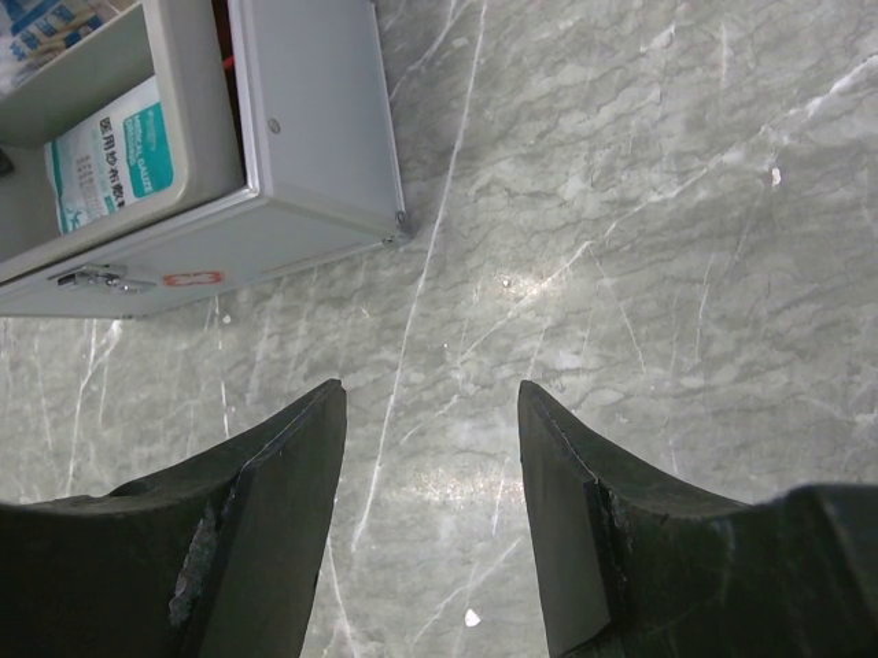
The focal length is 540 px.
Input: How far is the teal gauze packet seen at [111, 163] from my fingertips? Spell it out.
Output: One hundred ninety-seven millimetres.
